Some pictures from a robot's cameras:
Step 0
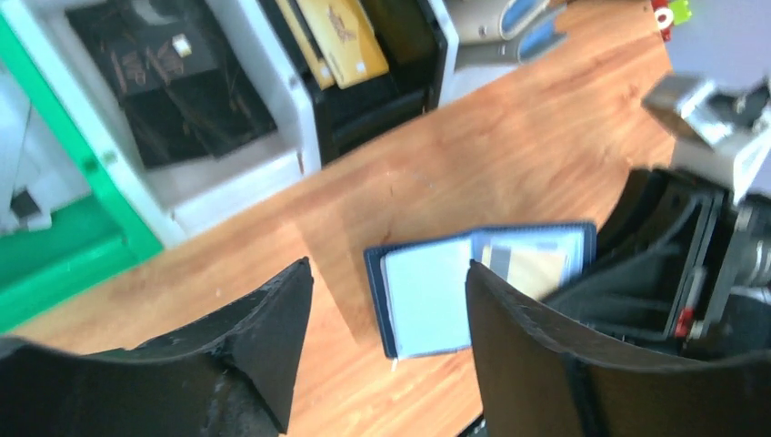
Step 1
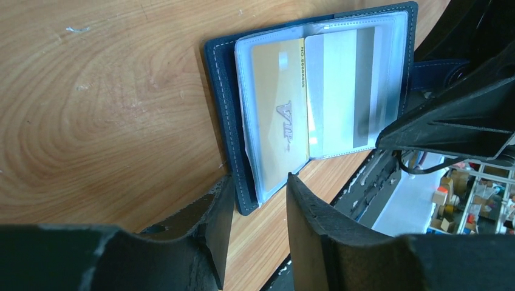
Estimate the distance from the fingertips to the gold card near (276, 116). Approx. 3.8 cm
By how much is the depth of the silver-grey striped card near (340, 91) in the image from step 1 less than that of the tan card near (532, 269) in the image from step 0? 8.9 cm
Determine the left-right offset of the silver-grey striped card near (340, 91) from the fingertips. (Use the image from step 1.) Right by 5.5 cm
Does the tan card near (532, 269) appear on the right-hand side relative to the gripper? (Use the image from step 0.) Yes
